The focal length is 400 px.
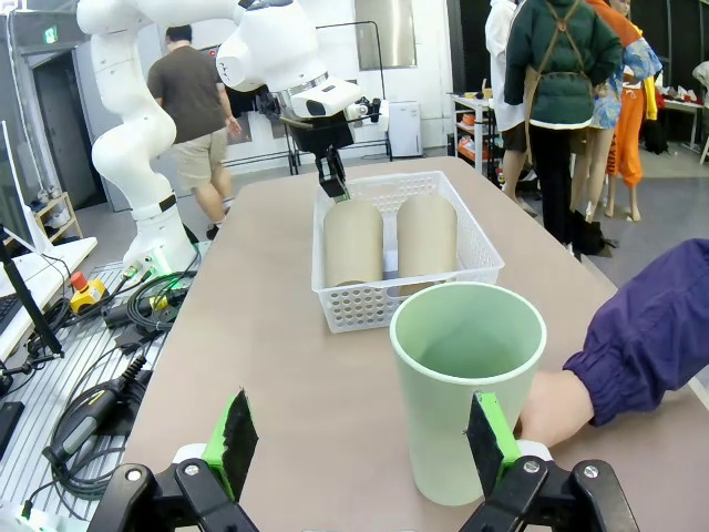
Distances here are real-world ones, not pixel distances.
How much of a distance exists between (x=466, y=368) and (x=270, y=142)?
399.2 cm

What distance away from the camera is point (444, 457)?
0.23 meters

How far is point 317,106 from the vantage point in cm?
48.2

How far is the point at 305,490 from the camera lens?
0.30 m

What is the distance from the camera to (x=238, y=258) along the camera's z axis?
664mm

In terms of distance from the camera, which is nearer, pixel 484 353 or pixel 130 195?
pixel 484 353

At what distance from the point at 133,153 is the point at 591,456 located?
89.1 centimetres

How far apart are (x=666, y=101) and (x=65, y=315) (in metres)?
5.48

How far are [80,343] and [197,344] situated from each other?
48.3 cm

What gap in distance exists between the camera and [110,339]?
2.412 feet

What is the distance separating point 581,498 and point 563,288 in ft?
1.55

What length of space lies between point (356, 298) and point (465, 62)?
401.3 cm

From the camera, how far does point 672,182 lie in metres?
2.99

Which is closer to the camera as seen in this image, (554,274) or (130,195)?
(554,274)

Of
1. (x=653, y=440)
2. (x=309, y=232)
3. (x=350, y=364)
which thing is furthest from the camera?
(x=309, y=232)

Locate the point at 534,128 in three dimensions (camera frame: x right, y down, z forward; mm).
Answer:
(844, -740, 1705)

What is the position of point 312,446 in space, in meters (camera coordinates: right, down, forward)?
(-0.040, 0.147, 0.342)

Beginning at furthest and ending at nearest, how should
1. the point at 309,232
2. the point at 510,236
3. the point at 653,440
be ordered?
1. the point at 309,232
2. the point at 510,236
3. the point at 653,440

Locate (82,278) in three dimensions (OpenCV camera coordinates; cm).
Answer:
(-64.3, -1.0, 78.9)

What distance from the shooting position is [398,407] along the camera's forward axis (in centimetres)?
36.9

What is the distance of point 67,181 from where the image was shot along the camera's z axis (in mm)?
3779

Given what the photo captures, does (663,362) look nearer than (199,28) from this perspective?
Yes

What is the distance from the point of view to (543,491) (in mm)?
83
